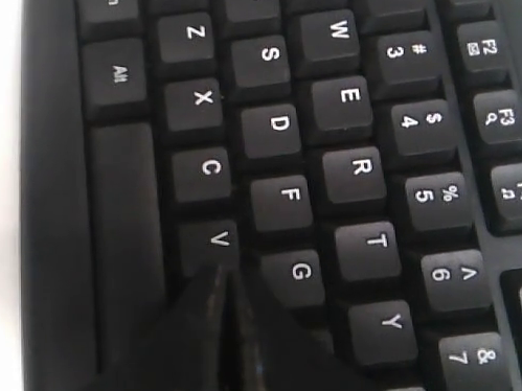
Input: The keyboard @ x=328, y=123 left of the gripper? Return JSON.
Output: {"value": false}
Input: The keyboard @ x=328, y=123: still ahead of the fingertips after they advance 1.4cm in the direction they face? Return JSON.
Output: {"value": true}
